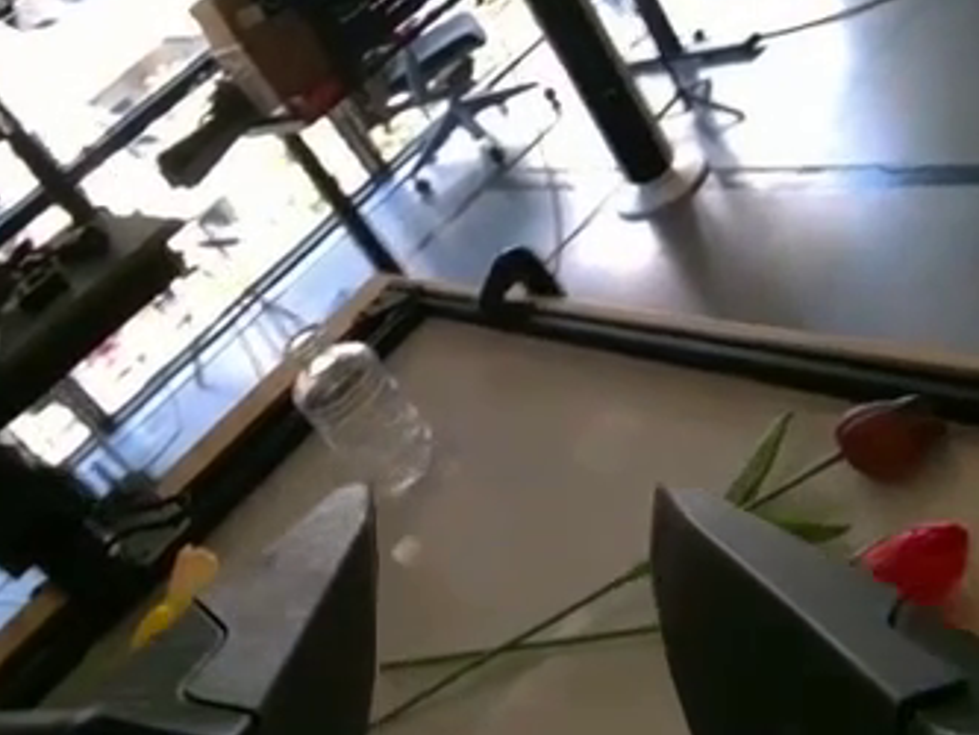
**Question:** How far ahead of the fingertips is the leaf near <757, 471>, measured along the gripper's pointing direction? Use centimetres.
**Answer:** 34.7 centimeters.

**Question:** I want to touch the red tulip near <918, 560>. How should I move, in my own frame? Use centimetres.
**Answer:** Right 17.4 centimeters; down 14.8 centimeters; forward 22.2 centimeters.

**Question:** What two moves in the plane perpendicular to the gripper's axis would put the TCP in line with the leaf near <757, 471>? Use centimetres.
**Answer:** Right 15.1 centimeters; down 17.3 centimeters.

